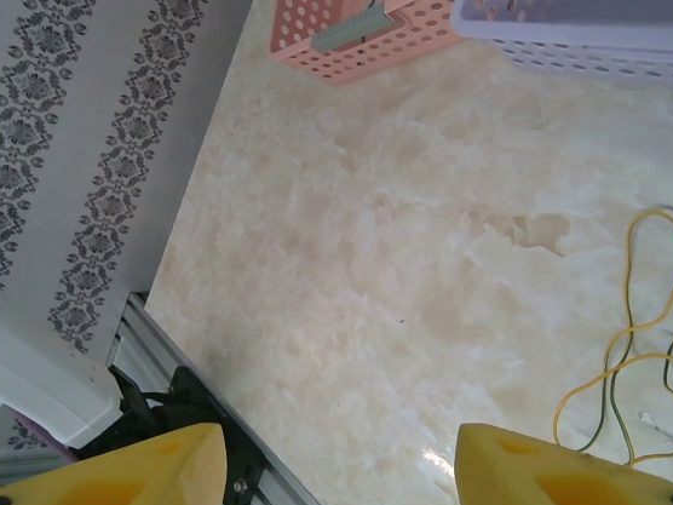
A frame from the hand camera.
the spot at pixel 57,1 distance from viewpoint ... 0.585 m.
estimated depth of the spot at pixel 283,224 ... 0.519 m.
the spot at pixel 151,357 depth estimate ... 0.663 m.
